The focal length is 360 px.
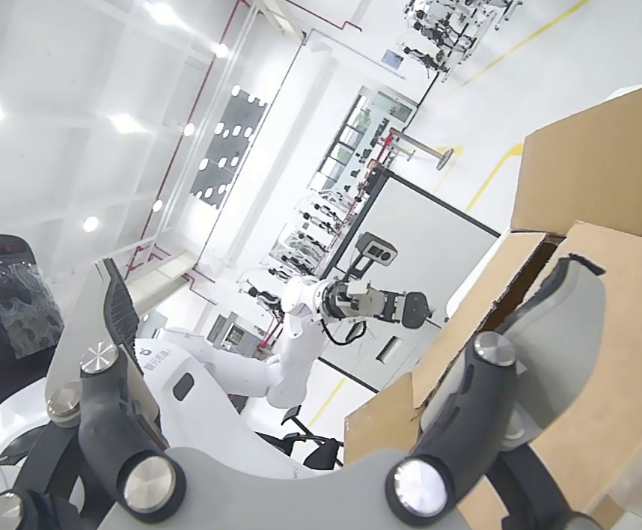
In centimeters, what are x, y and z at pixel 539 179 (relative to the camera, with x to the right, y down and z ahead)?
(25.2, -9.5, 42.2)

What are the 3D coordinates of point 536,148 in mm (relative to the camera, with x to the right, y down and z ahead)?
(256, -134, 430)

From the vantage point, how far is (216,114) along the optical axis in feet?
19.788

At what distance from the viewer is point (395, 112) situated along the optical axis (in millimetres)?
5385

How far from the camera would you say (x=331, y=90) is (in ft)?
18.315

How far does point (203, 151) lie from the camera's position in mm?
6250

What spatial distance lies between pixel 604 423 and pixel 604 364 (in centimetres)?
3.7

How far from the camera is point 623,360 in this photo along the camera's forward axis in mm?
242

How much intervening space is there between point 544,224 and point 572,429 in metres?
0.227

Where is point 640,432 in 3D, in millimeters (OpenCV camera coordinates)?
(173, 91, 214)

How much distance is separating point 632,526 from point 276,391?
65.6 centimetres

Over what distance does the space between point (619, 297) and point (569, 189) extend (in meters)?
0.141

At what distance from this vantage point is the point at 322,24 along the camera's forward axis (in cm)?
540.1

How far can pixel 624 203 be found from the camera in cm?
29.0

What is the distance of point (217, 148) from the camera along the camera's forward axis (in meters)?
6.195

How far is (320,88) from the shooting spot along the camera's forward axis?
18.370 feet
